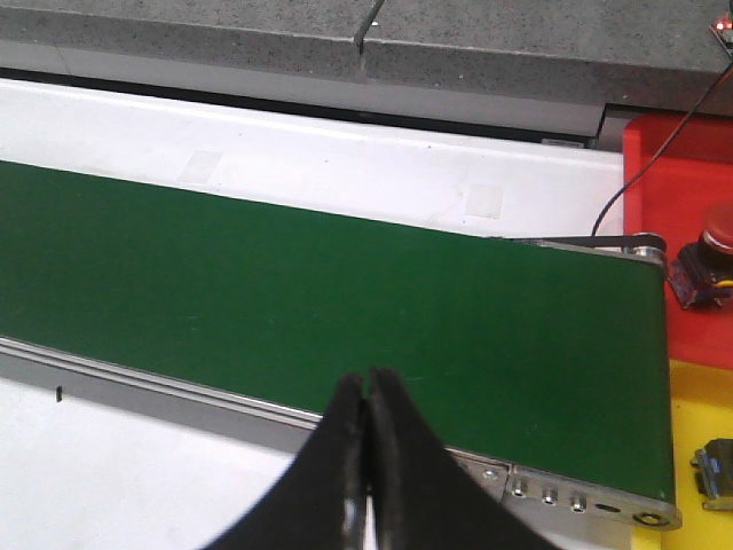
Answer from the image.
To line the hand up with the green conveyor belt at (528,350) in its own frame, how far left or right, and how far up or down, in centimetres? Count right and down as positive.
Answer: +9.0, +9.0
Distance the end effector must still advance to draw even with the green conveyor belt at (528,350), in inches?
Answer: 7.4
